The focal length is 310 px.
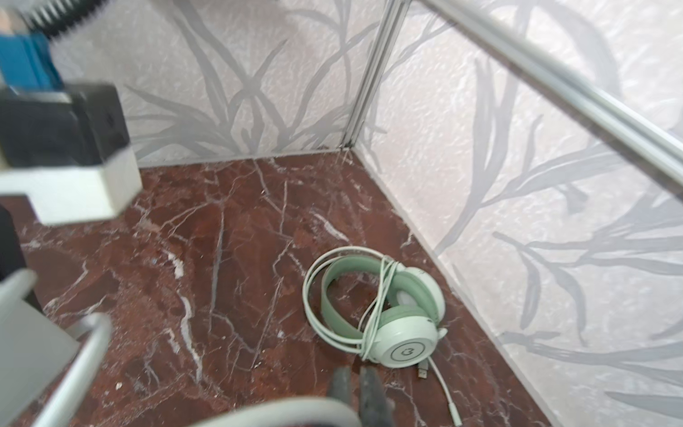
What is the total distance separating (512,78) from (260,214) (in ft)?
1.660

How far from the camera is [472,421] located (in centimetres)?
47.1

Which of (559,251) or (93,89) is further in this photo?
(559,251)

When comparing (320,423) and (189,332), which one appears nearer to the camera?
(320,423)

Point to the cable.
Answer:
(233, 422)

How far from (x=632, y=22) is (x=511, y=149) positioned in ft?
0.694

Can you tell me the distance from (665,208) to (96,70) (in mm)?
859

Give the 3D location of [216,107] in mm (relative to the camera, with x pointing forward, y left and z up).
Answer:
(655, 264, 211)

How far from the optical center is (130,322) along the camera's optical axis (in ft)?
1.369

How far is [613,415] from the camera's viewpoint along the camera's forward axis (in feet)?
1.540

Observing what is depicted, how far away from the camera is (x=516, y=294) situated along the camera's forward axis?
0.566 metres

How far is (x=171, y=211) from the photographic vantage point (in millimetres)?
544

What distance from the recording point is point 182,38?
0.537 meters

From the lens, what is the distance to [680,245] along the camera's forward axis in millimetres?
378

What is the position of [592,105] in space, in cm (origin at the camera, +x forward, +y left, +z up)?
(40.1, -34.0, 13.7)

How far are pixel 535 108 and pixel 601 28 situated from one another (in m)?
0.121

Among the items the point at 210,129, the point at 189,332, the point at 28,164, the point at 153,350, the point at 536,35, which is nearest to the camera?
the point at 28,164

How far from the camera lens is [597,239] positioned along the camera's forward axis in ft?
1.475
